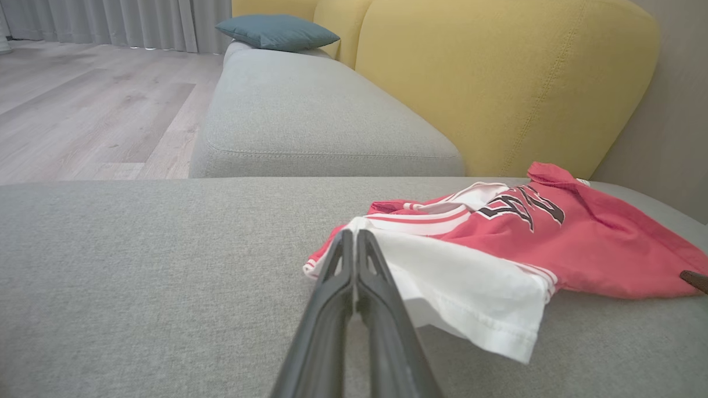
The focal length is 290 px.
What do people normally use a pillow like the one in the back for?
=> It is used for resting or leaning on comfortably.
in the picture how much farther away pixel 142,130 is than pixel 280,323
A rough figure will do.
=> 1059mm
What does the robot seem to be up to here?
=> Picking up a piece of clothing
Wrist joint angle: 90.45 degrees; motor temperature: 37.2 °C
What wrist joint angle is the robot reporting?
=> 90.45 degrees
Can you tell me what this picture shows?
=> A gripper reaches toward a red and white garment lying on a grey sofa with yellow backrests, with a blue pillow further back.
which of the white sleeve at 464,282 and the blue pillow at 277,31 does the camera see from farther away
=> The blue pillow
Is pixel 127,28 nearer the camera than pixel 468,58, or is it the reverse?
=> Pixel 468,58
